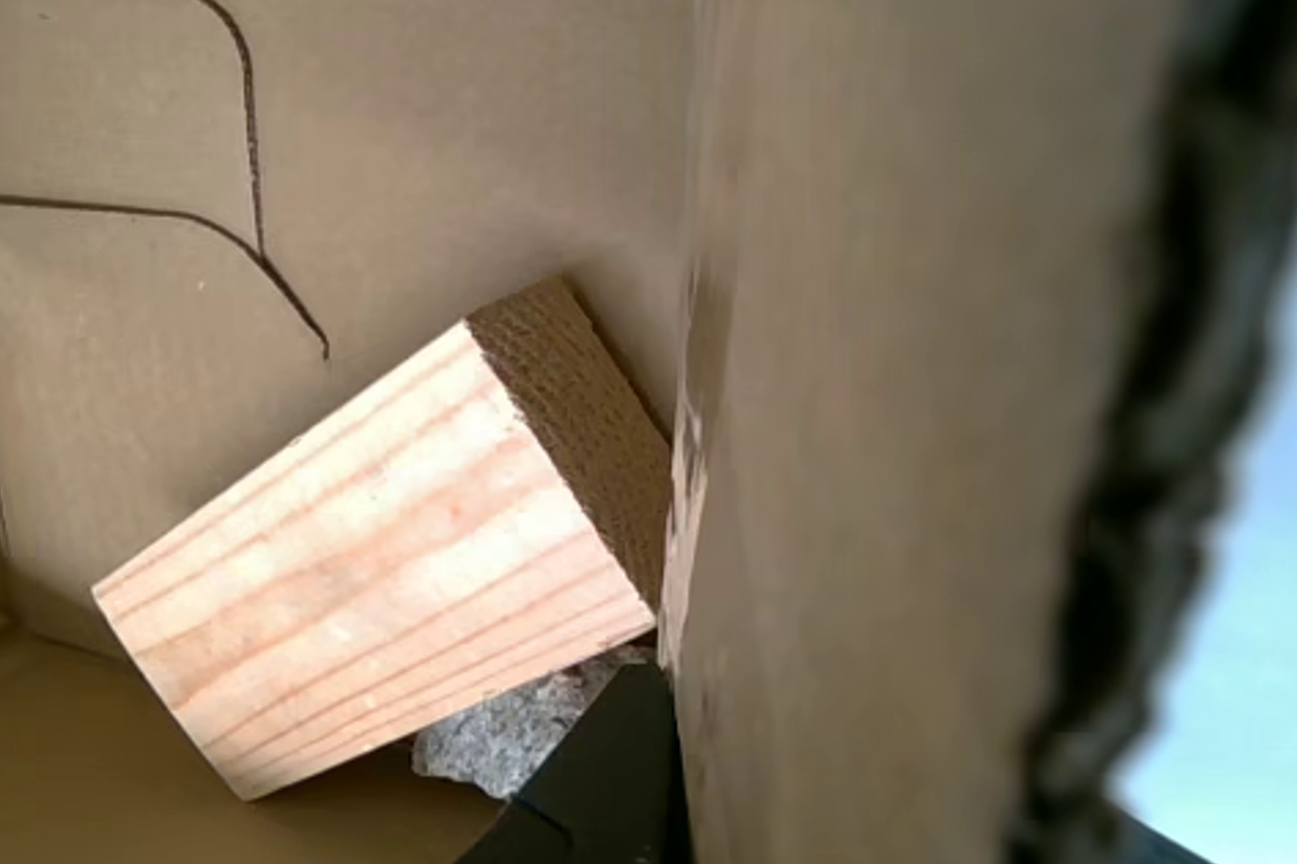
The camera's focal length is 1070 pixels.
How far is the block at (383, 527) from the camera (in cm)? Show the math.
Real size: about 5.8 cm
Edge pixels: (319, 425), (491, 696)
Size in the image = sqrt((491 - 319)^2 + (696 - 425)^2) = 321 px
Distance = focal length * real size / size in the image = 1070 * 5.8 / 321 = 19.3 cm
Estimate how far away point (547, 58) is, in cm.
18.7
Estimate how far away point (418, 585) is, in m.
0.19
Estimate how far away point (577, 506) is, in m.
0.17
